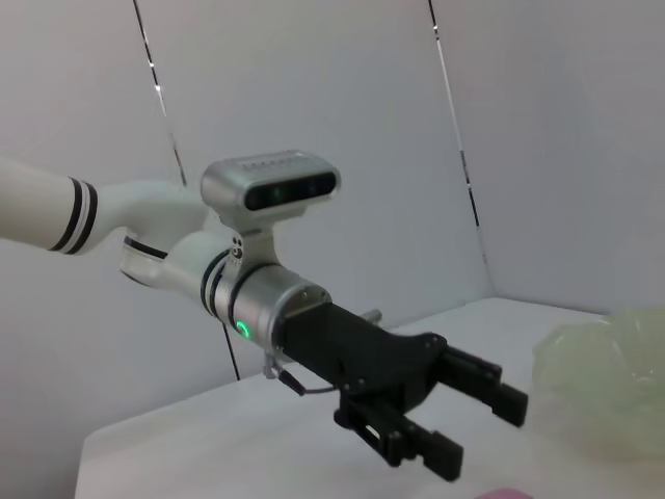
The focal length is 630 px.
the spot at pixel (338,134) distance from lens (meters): 0.87
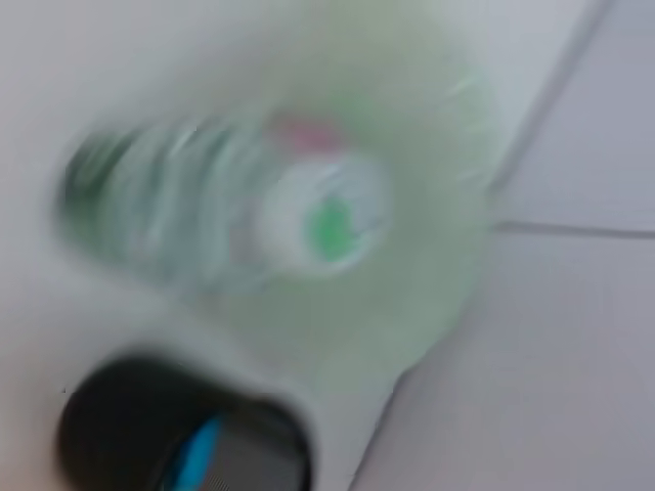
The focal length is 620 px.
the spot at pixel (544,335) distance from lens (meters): 0.42
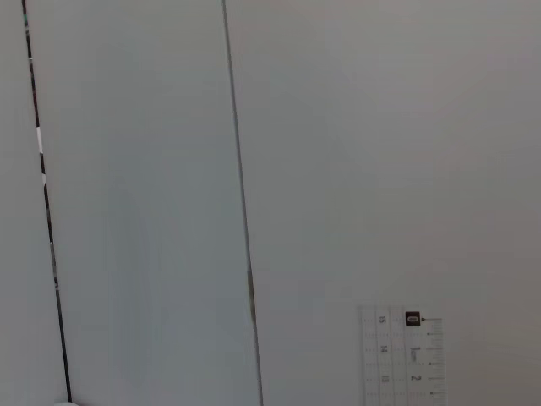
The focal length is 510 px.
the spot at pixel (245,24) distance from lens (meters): 0.44
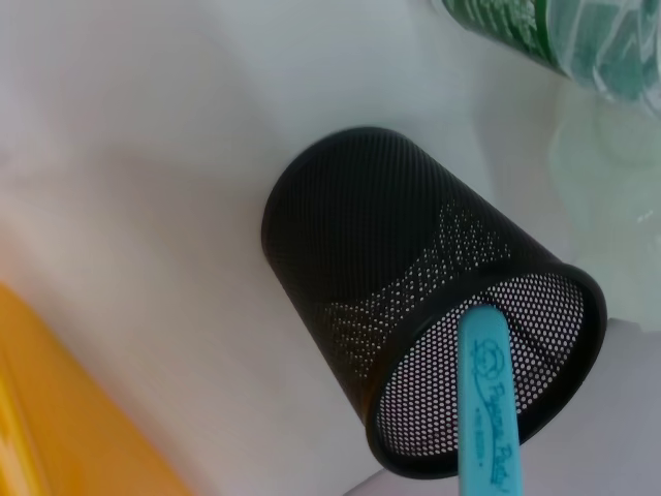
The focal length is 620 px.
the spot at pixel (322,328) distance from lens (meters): 0.20
